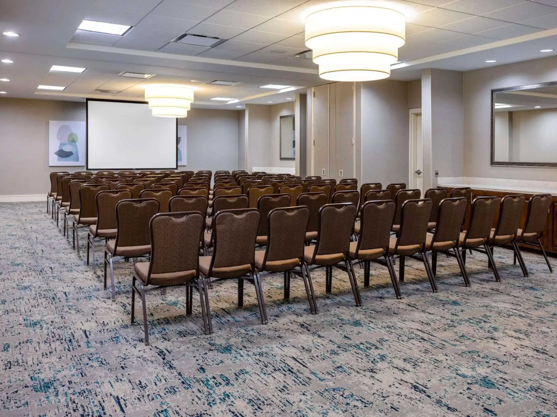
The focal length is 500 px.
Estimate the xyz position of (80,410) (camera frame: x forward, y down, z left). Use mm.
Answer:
(2662, 1055, 1033)

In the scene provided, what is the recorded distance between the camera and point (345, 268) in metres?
4.53

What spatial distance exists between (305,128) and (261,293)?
9.98m

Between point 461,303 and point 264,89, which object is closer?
point 461,303

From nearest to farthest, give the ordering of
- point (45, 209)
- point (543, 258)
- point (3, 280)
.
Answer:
point (3, 280)
point (543, 258)
point (45, 209)

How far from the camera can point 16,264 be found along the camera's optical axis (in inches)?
250

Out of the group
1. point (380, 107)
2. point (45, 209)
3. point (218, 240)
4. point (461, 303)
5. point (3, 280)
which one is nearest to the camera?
point (218, 240)

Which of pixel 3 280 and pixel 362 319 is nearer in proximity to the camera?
pixel 362 319

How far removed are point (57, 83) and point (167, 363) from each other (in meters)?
10.9

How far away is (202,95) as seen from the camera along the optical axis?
14466 mm

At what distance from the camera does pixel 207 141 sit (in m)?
18.7

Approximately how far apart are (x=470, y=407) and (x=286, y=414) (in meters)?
0.98

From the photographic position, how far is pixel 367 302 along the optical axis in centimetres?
459

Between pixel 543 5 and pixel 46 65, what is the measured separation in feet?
26.5

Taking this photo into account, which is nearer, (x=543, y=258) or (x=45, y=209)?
(x=543, y=258)

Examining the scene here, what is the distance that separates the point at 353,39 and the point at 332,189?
2.57m

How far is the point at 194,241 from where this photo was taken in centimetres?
378

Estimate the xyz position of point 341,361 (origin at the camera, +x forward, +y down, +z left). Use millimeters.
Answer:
(3278, 995, -411)

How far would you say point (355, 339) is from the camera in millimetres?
3670

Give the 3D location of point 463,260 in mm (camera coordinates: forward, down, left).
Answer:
(5640, 585, -2089)

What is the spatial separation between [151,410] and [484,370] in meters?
2.00

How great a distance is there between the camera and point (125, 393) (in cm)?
284

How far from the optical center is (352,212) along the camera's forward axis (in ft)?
14.4
